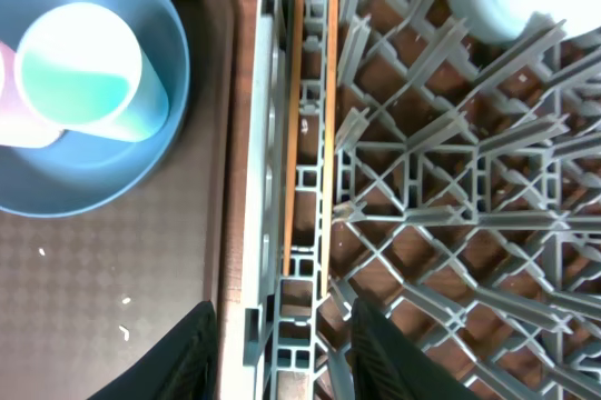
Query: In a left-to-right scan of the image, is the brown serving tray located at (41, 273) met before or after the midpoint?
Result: Before.
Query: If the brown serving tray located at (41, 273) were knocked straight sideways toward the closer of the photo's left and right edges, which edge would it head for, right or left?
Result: Left.
